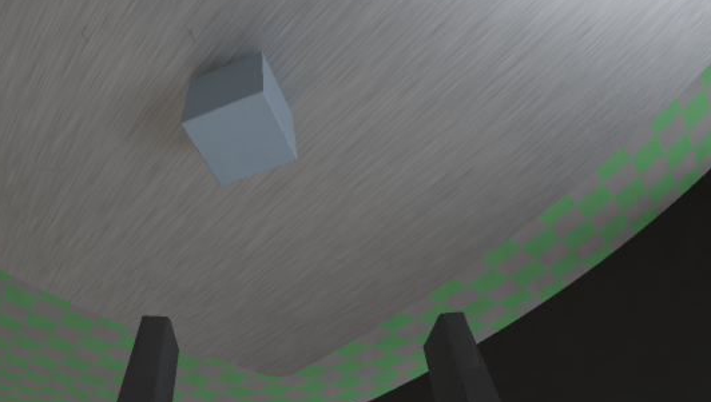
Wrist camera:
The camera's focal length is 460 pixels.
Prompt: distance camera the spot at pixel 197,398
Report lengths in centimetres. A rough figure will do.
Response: 41 cm

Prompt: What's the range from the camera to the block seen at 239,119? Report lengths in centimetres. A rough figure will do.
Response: 17 cm

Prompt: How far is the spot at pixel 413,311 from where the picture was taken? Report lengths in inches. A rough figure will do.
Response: 14 in

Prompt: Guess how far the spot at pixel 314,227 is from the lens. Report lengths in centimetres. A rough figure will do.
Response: 26 cm

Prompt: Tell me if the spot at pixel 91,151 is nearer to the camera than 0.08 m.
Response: no

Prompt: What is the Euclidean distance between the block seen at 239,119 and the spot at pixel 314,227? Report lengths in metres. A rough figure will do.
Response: 0.11 m

